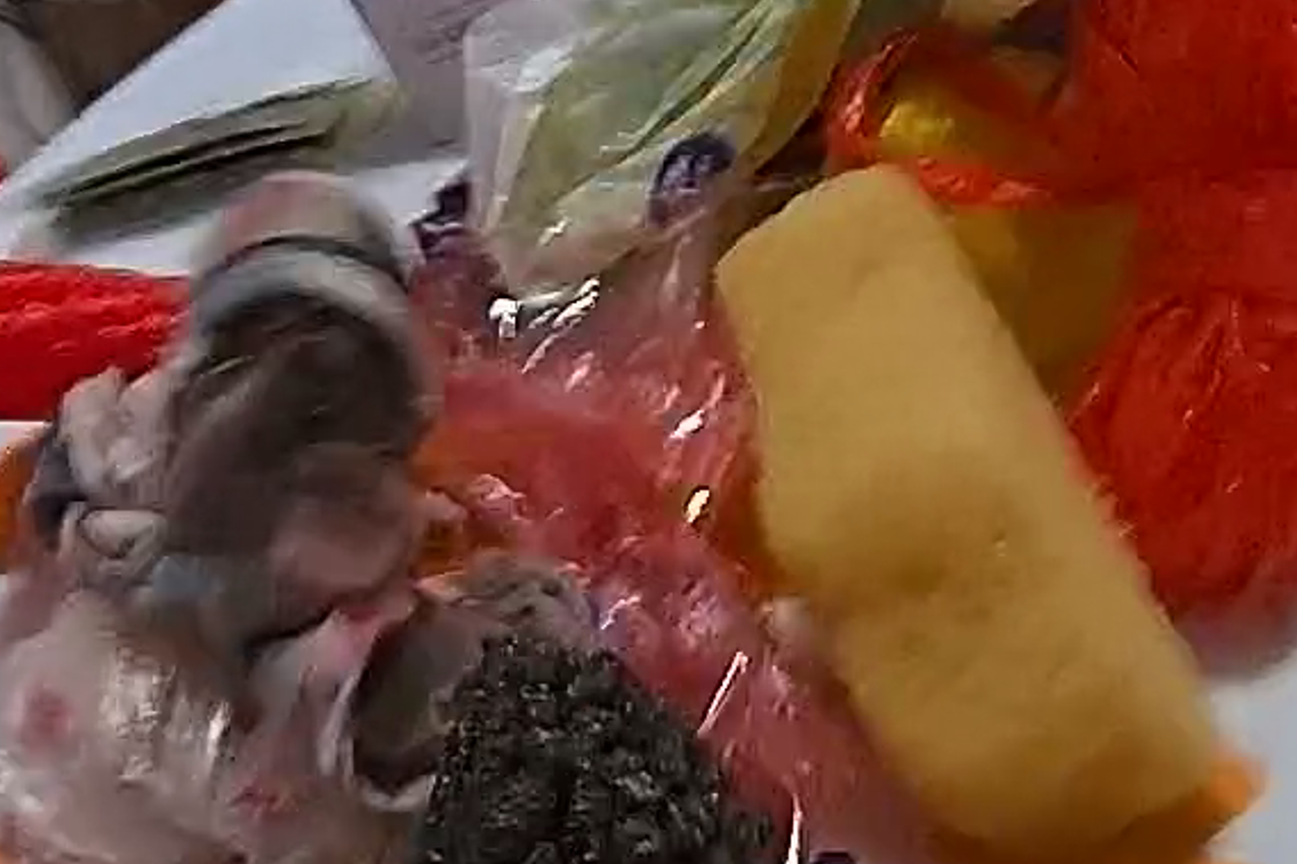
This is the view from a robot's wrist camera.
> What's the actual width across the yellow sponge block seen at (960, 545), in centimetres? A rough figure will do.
3 cm
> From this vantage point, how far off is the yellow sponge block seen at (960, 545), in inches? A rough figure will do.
5 in
